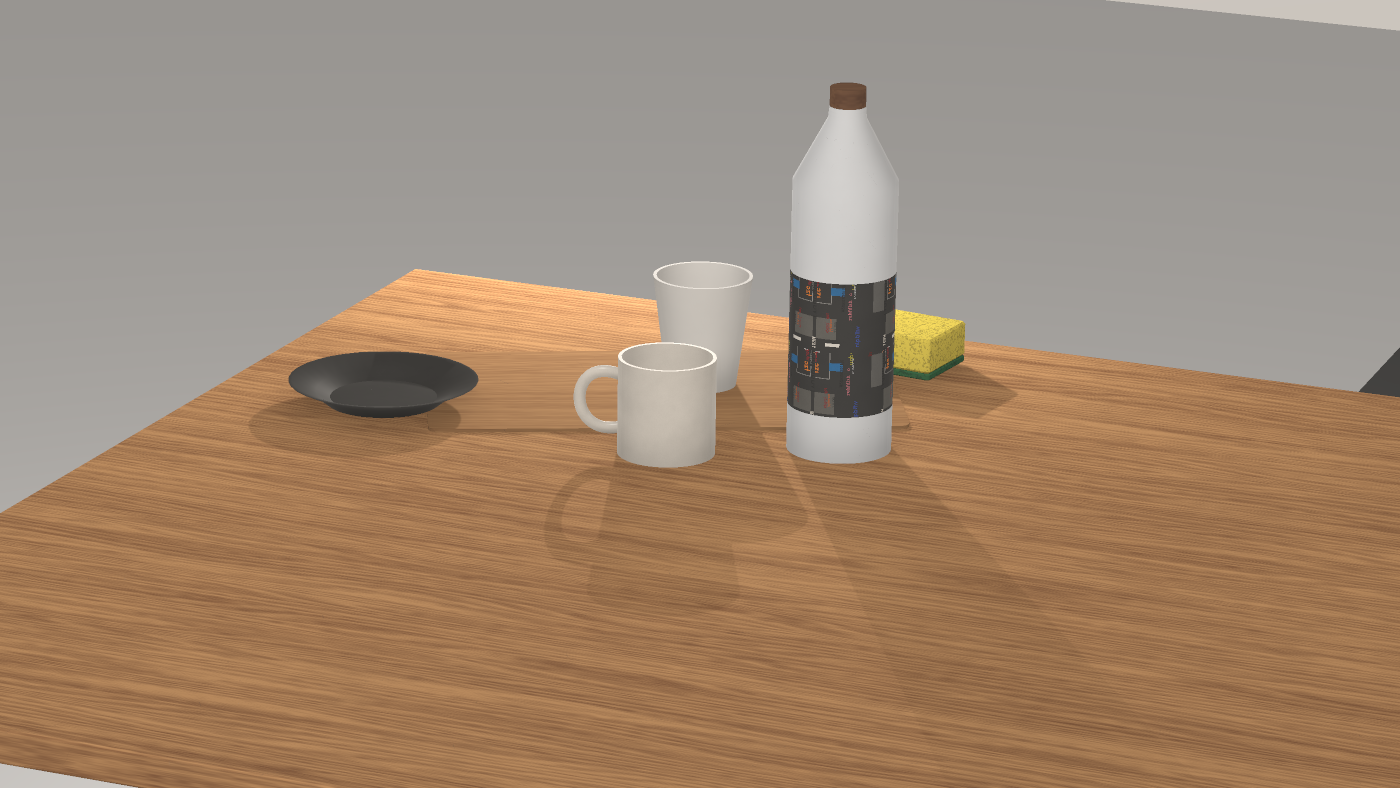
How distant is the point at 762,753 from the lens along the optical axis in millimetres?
3430

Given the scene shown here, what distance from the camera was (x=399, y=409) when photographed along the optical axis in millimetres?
4119

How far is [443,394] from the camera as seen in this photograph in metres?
4.18

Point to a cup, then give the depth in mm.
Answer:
(705, 310), 4187 mm

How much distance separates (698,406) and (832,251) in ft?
0.56

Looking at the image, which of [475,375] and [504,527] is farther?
[475,375]

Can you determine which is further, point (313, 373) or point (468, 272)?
point (468, 272)

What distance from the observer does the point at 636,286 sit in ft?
22.88

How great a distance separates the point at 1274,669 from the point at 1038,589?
234mm

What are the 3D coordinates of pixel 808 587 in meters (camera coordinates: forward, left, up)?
(3.761, -0.084, -0.149)

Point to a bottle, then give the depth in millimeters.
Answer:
(842, 290), 4007 millimeters

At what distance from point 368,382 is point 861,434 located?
0.46 metres

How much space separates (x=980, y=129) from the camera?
787.1cm

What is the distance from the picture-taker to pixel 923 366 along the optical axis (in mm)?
4264

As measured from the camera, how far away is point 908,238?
7241mm

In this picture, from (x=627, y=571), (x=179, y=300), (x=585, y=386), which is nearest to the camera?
(x=627, y=571)

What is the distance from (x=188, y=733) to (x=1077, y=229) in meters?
4.00

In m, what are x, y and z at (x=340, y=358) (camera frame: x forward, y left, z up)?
(4.240, 0.312, 0.031)

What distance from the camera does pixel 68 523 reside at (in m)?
3.87
